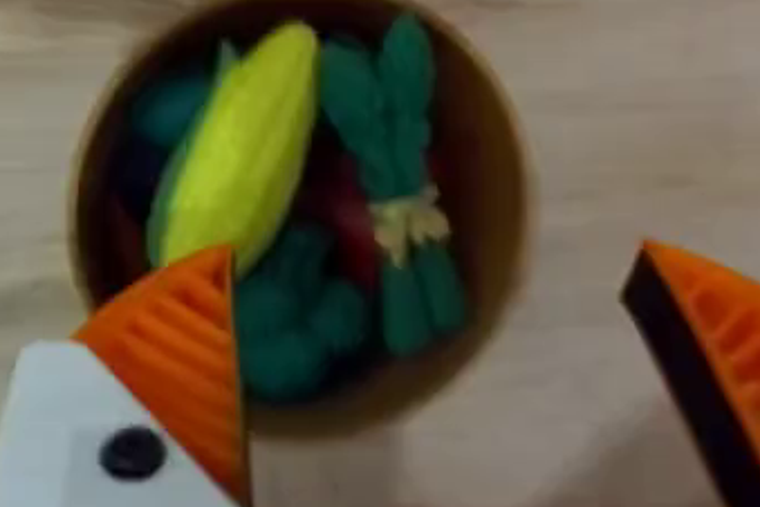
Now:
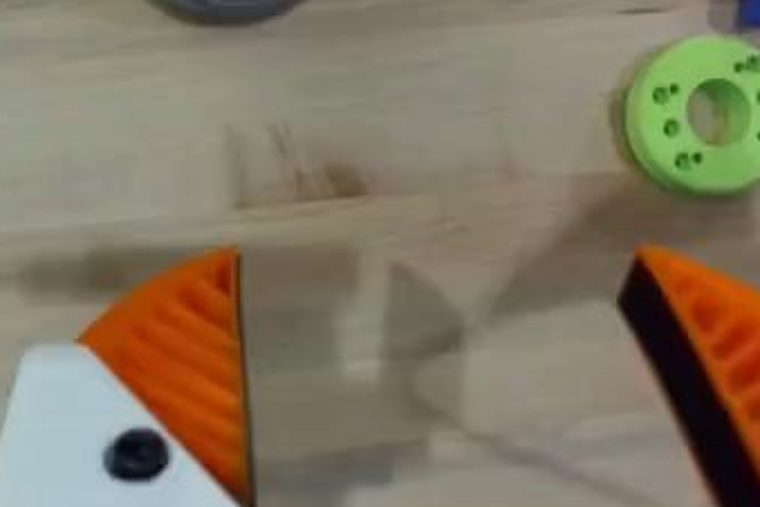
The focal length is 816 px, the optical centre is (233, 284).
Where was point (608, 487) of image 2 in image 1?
out of view
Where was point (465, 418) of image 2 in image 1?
out of view
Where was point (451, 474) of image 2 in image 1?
out of view
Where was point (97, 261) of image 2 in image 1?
out of view
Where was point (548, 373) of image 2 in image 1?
out of view
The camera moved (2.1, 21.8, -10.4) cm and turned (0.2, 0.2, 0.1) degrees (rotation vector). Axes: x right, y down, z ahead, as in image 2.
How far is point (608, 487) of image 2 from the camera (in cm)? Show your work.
Match in image 1: out of view, so can't triangulate
Depth ≈ 50.5 cm
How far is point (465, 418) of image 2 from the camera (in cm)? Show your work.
Match in image 1: out of view, so can't triangulate
Depth ≈ 49.6 cm
